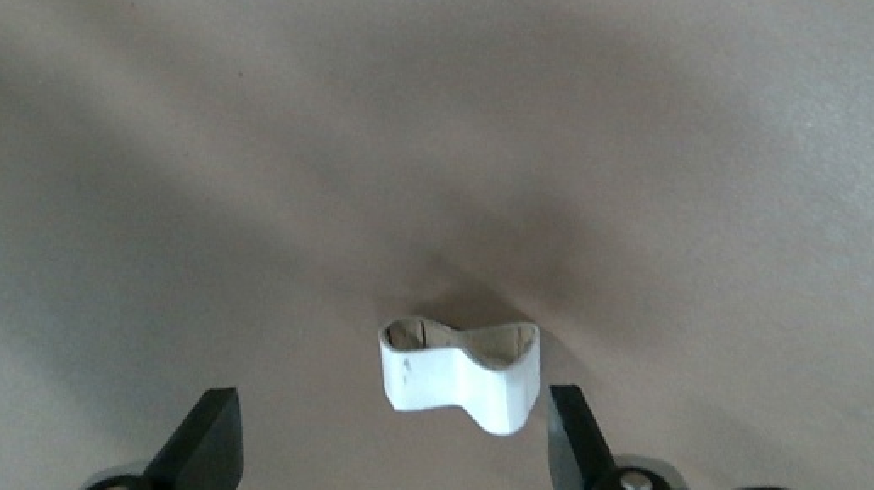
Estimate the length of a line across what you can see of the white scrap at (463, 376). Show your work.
Real span ≈ 4.8 cm
Edges: (382, 372), (540, 380)
Span in pixels = √((540 - 382)² + (380 - 372)²) = 158 px
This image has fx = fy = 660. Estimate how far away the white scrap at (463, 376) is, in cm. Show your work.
Distance = focal length × real span / span in pixels = 660 × 4.8 / 158 = 20.1 cm
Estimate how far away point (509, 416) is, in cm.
17.5
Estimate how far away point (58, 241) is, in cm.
27.0
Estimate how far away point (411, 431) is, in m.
0.23
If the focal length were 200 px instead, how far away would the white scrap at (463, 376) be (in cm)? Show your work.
Distance = focal length × real span / span in pixels = 200 × 4.8 / 158 = 6.1 cm
